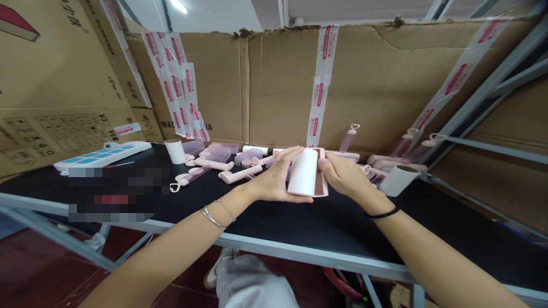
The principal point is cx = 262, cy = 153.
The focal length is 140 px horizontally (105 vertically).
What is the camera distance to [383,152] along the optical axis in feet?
1.636

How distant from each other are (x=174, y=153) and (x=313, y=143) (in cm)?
47.8

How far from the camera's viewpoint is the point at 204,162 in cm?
41.5

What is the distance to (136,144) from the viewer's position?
52.9 centimetres

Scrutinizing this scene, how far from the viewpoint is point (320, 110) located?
0.449 meters

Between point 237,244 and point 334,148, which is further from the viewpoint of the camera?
point 334,148

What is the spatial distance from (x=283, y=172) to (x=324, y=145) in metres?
0.353

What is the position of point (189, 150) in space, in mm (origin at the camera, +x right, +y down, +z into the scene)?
(-296, -15, 550)

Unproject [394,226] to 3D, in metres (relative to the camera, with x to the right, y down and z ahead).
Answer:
(0.188, 0.137, 0.193)

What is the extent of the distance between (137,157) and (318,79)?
692mm

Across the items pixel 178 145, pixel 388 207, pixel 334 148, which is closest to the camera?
pixel 388 207

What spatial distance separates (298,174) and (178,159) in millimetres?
387

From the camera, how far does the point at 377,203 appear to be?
20.9 cm

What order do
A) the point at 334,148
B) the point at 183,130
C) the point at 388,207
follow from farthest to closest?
the point at 183,130 → the point at 334,148 → the point at 388,207

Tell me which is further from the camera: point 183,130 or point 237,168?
point 183,130

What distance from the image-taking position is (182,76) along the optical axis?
1.468 ft

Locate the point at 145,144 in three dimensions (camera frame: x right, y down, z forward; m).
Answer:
(-0.464, -0.045, 0.540)

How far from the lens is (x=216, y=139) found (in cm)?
56.2

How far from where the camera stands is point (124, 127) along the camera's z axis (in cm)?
54.1

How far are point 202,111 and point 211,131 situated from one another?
103 millimetres

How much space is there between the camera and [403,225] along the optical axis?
0.190m

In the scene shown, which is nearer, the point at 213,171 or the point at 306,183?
the point at 306,183

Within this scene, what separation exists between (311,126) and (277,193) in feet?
1.199
